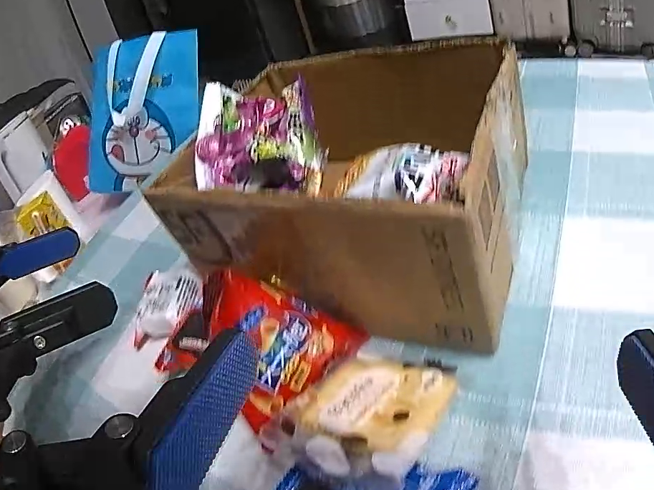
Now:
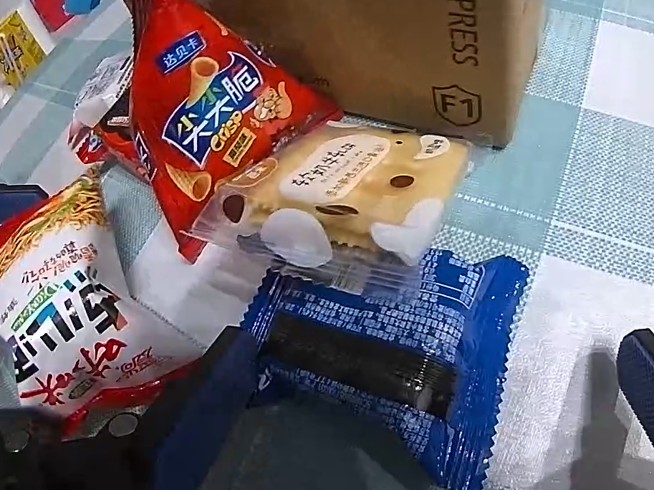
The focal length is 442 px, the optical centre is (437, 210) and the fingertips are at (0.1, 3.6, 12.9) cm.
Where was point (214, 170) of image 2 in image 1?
[284, 394]
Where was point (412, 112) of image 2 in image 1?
[423, 337]
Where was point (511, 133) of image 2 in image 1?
[498, 342]
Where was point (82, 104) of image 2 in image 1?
[145, 317]
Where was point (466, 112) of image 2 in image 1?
[462, 337]
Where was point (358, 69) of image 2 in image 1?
[378, 311]
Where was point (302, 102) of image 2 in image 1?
[340, 337]
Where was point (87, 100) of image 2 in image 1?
[149, 314]
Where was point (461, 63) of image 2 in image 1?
[453, 310]
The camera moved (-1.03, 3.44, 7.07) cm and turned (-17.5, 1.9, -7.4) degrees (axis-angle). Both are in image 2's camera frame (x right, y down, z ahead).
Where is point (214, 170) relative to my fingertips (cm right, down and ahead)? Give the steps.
In image 1: (284, 394)
Lens distortion: too large to triangulate
Estimated depth ≈ 14.8 cm
Right of the camera ≈ -8.3 cm
Down from the camera ≈ -1.5 cm
From the fingertips = (right, down, depth) - fingertips = (-8.3, -1.5, 14.8) - (0.1, 3.6, 12.9) = (-8.4, -5.1, 1.9) cm
Between the fingers? no
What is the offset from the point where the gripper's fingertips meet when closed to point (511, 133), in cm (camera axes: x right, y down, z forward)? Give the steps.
In image 1: (498, 342)
Lens distortion: too large to triangulate
Estimated depth ≈ 18.0 cm
Right of the camera = (x - centre x) * depth / focal length = (511 - 437) * 18.0 / 442 = 3.0 cm
Down from the camera = (y - centre y) * depth / focal length = (133 - 210) * 18.0 / 442 = -3.1 cm
From the fingertips = (right, down, depth) - fingertips = (3.0, -3.1, 18.0) - (0.1, 3.6, 12.9) = (2.9, -6.7, 5.1) cm
Between the fingers? no
